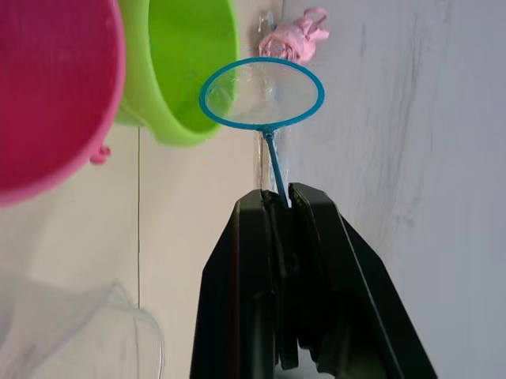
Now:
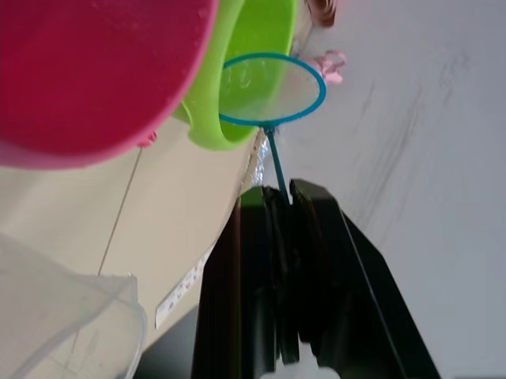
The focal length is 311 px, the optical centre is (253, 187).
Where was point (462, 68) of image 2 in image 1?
out of view
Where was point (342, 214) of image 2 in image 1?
on the gripper
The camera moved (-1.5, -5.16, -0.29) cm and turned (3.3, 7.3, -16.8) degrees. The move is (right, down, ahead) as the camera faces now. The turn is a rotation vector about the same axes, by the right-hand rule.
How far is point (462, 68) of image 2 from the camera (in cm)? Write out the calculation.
Match in image 1: out of view, so can't triangulate
Estimated depth ≈ 62.2 cm
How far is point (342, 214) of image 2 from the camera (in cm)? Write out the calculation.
Match in image 1: it moves with the camera, so can't triangulate
Estimated depth ≈ 7.0 cm
